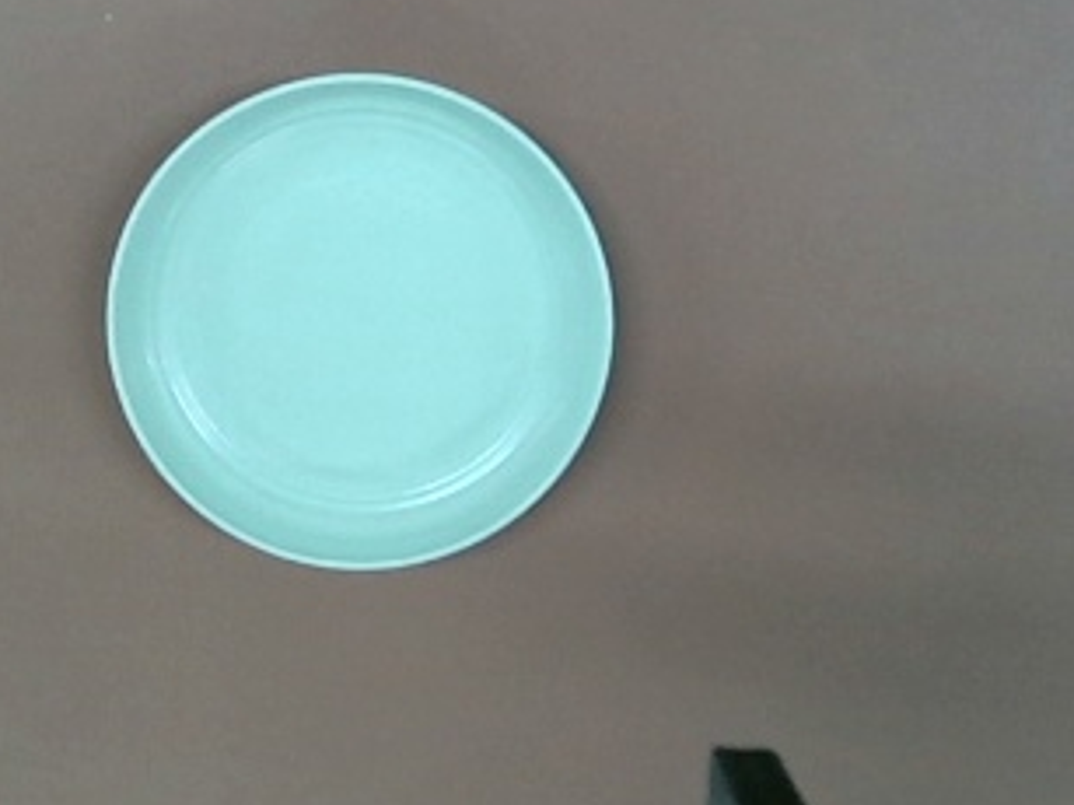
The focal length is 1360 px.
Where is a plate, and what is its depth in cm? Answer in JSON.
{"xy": [358, 288], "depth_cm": 54.9}
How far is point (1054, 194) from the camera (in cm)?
54.3
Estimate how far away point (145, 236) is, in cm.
53.6
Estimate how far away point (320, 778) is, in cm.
59.6
